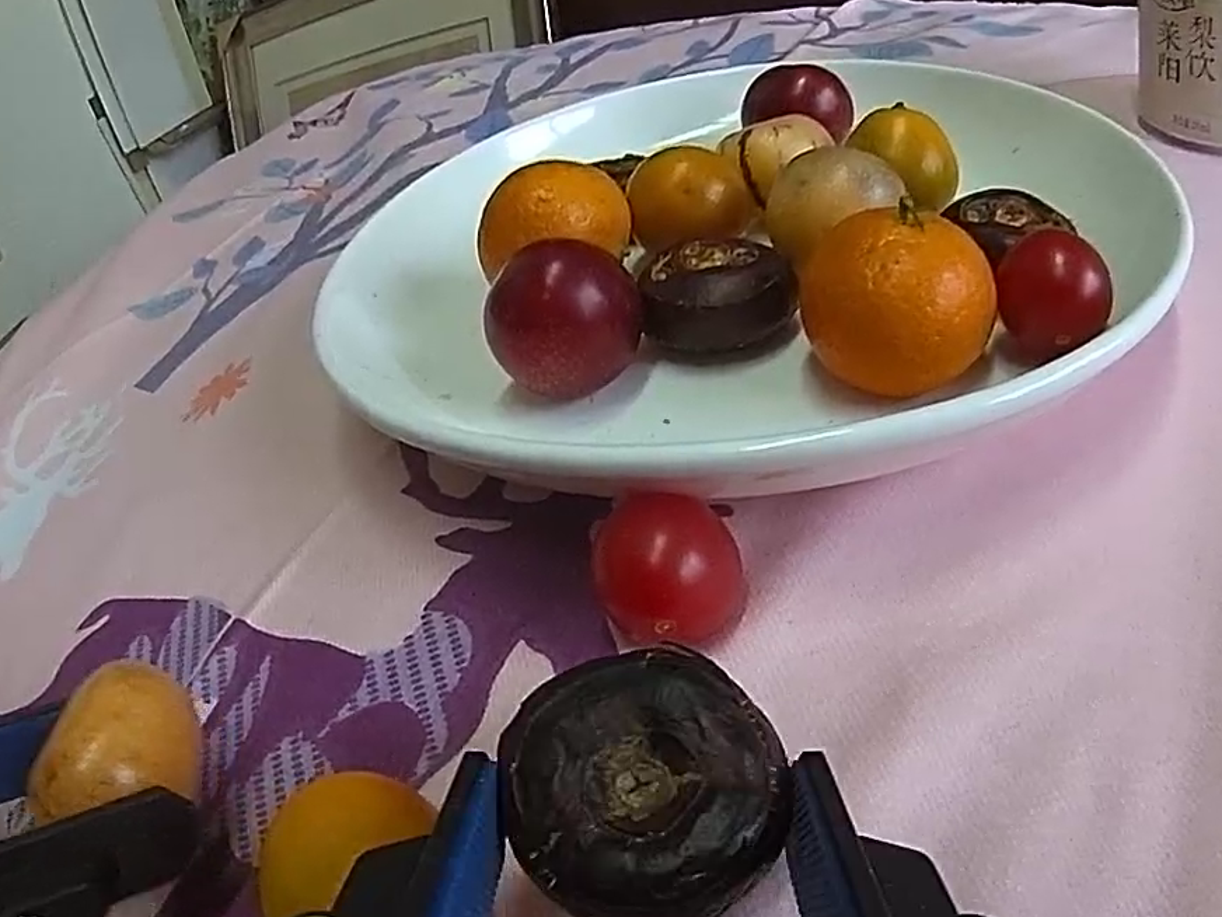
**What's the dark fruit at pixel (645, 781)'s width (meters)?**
Just about 0.041 m.

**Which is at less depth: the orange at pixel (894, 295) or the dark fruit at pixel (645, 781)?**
The dark fruit, it seems.

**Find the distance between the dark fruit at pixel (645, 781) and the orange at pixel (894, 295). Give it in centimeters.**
Around 11.5 cm.

